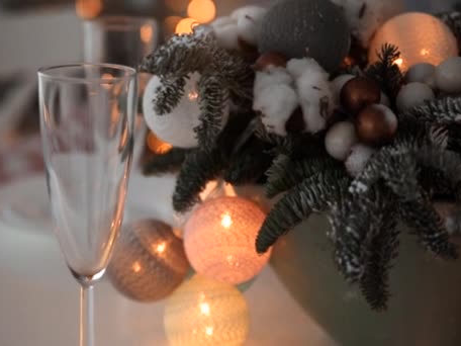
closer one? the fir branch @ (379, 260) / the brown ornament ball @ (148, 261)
fir branch
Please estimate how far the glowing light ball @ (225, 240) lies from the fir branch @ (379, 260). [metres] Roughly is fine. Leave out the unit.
0.16
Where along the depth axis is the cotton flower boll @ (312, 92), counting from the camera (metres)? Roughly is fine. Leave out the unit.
0.73
